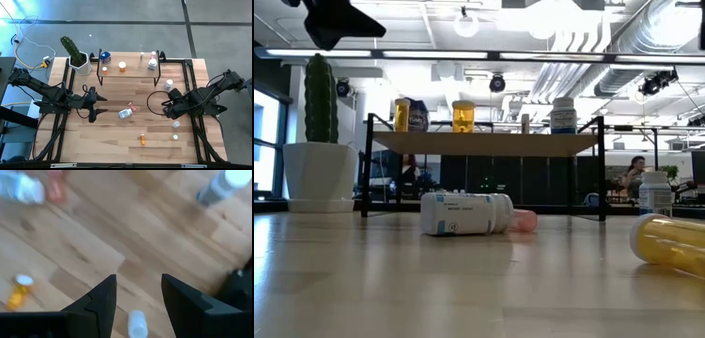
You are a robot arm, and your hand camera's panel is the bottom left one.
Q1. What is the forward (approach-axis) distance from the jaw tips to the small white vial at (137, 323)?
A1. About 9.3 centimeters along the axis.

